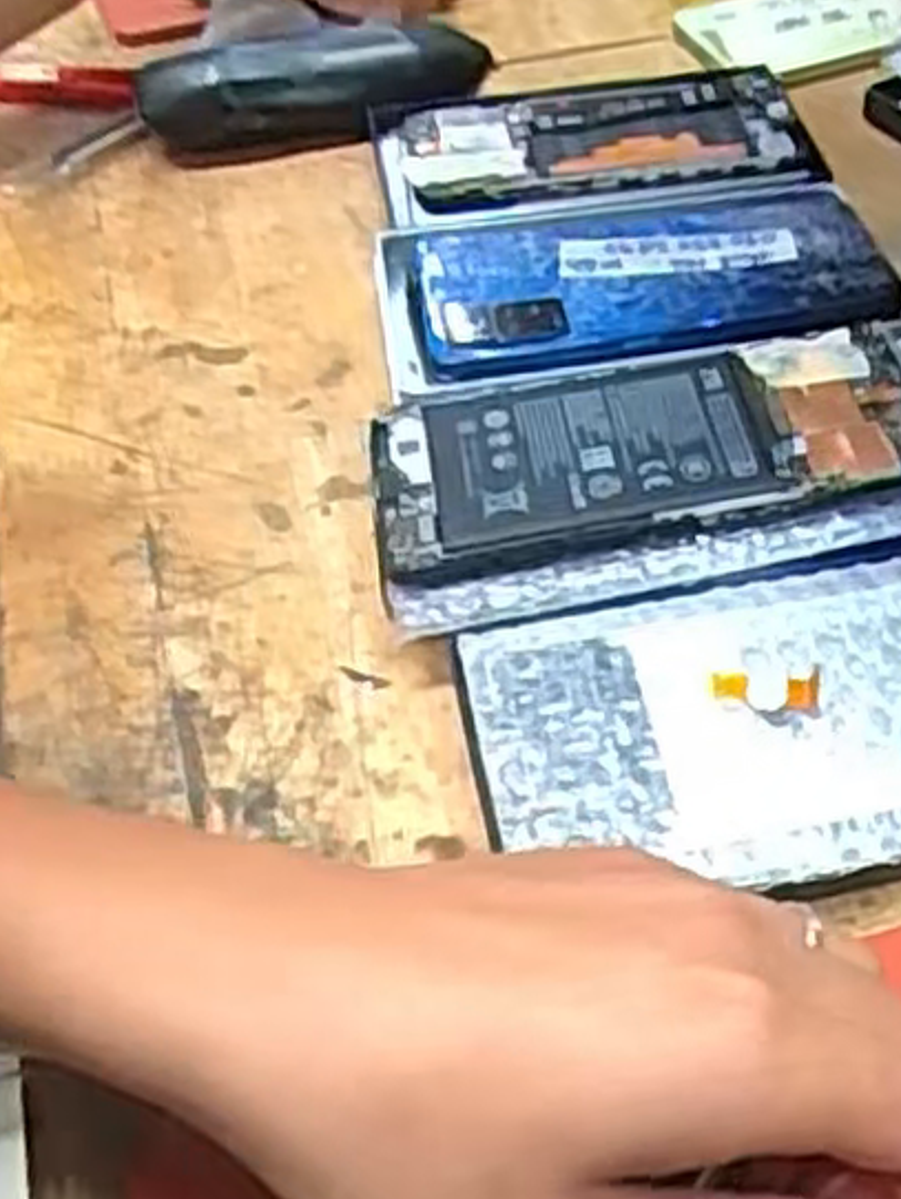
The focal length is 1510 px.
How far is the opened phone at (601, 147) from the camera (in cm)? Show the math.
Edge pixels: (380, 169), (801, 120)
True span parallel to the image plane ≈ 16.9 cm
Span in the image = sqrt((801 - 380)^2 + (169 - 120)^2) = 424 px
Depth = focal length * true span / span in the image = 1510 * 16.9 / 424 = 60.2 cm
